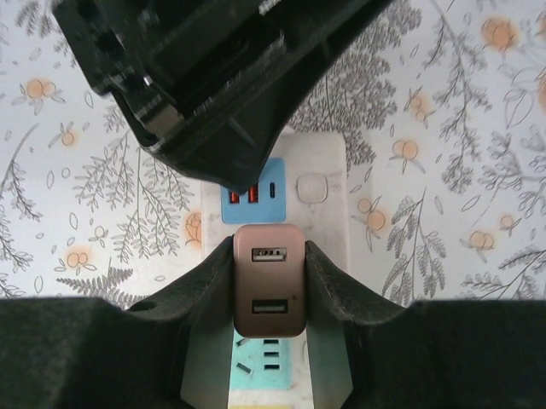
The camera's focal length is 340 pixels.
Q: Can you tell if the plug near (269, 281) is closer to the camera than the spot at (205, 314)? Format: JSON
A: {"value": false}
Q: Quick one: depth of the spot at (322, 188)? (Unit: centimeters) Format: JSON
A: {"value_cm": 17.5}
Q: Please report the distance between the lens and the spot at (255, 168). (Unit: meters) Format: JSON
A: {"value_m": 0.156}
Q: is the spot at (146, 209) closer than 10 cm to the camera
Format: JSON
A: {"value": false}
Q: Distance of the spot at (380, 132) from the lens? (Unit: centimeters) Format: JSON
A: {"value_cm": 20.6}
